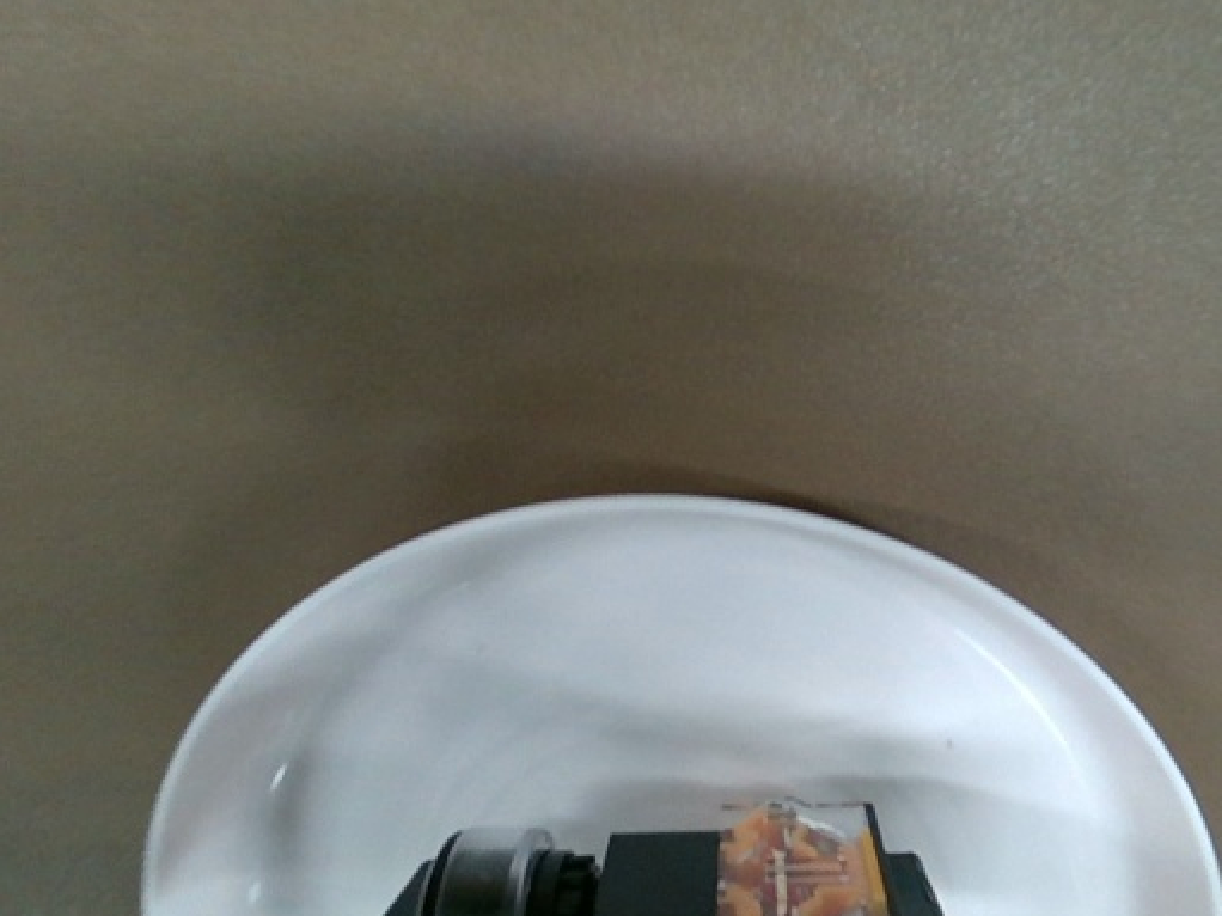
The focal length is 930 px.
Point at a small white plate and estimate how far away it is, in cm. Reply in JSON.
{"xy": [589, 668], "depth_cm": 15.3}
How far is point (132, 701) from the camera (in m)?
0.165
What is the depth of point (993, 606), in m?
0.138
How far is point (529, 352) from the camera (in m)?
0.141
